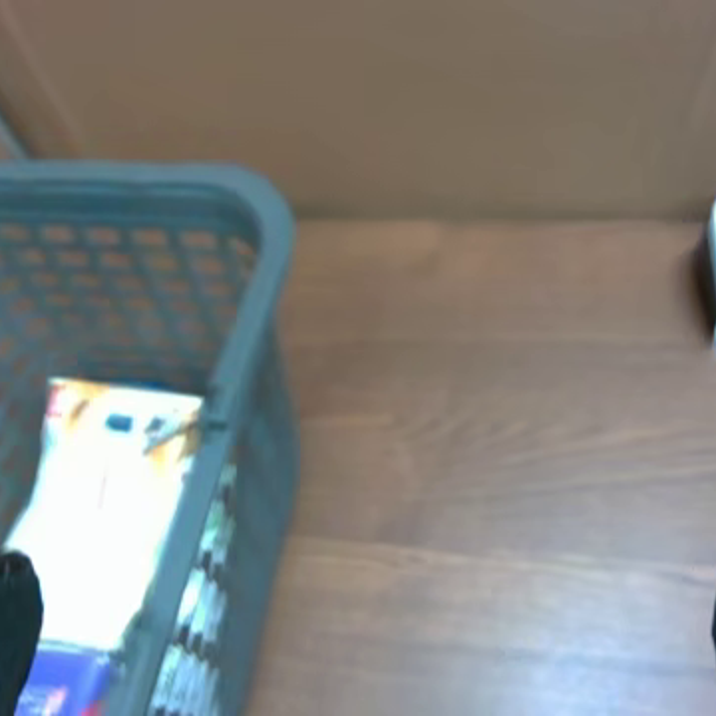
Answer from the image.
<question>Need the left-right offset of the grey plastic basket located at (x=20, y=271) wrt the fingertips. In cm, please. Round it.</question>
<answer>left by 23 centimetres</answer>
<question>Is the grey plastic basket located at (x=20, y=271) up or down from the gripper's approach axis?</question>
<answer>down</answer>
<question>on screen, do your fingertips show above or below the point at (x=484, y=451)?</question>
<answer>below</answer>
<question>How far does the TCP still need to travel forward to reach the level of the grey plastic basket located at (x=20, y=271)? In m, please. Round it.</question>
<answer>approx. 0.33 metres</answer>
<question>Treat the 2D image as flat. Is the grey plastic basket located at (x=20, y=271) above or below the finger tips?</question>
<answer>above</answer>
